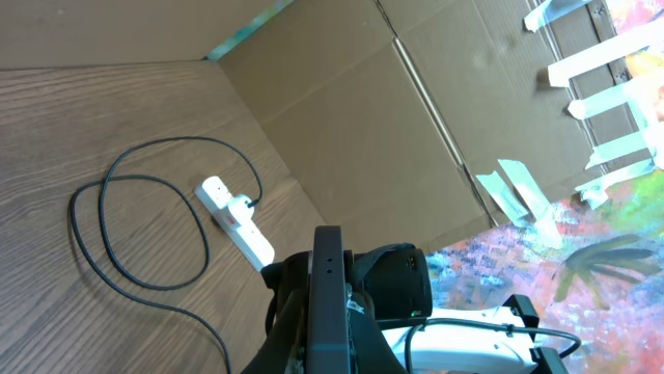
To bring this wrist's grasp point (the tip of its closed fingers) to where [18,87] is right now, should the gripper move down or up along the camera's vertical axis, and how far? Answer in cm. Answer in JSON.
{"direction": "up", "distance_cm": 16.2}

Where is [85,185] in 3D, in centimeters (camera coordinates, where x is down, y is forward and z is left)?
(-0.3, 44.8, 33.2)

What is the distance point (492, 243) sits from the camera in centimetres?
101.2

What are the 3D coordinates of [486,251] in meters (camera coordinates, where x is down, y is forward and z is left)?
(0.196, 1.026, -0.468)

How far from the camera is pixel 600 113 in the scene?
0.831m

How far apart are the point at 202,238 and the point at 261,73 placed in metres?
0.534

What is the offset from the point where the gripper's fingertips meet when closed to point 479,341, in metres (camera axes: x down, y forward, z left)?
(0.121, 0.241, -0.149)

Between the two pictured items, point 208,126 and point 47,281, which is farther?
point 208,126

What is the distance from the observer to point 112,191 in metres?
0.478

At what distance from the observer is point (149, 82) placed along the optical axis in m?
0.655

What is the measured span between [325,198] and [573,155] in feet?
2.242

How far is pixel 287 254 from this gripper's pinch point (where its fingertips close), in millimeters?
720

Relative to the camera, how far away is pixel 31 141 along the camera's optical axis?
0.414 meters

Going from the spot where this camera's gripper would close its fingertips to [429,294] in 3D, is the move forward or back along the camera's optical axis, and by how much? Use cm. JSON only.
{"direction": "forward", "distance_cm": 16.5}

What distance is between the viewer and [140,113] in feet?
1.959

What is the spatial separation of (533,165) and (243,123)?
2.590 ft

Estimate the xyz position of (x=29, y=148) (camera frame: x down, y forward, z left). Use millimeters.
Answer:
(-48, 410, 373)

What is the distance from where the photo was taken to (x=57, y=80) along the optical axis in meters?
0.484

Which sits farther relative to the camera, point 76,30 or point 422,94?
point 422,94

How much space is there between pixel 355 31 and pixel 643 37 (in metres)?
0.659

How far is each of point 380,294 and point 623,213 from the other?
100.8 cm

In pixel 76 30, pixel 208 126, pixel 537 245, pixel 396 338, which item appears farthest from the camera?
pixel 537 245

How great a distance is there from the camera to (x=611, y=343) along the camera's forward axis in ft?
3.488

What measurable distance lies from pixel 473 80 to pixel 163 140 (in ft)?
2.395

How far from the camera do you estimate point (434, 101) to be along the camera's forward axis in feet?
2.891

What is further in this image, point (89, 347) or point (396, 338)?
point (89, 347)

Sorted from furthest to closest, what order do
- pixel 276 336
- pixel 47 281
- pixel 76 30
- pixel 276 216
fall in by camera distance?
1. pixel 276 216
2. pixel 76 30
3. pixel 47 281
4. pixel 276 336
